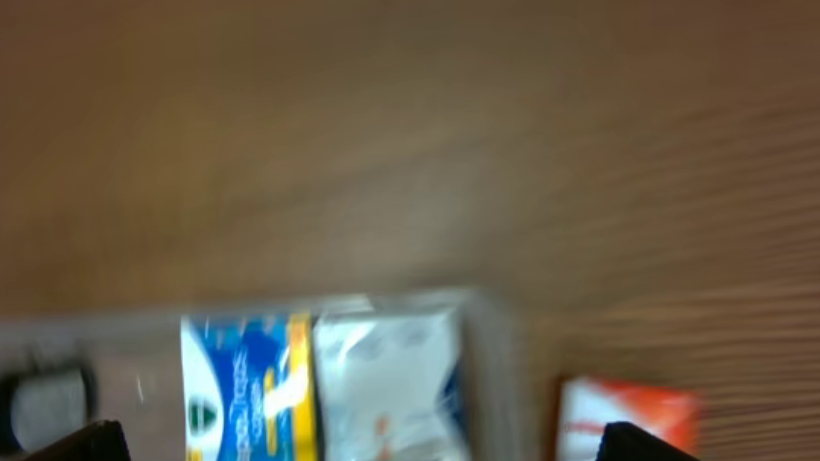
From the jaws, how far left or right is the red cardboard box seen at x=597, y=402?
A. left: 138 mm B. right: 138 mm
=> B. right: 138 mm
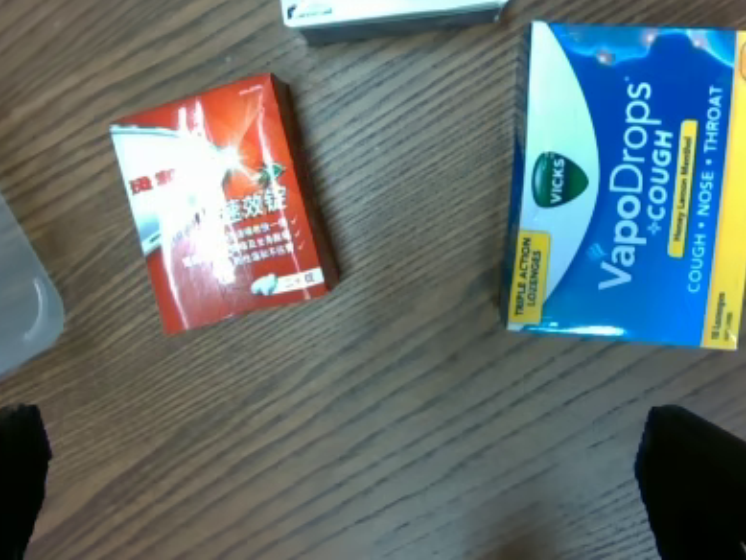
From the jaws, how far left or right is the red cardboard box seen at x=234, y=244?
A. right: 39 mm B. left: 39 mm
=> B. left: 39 mm
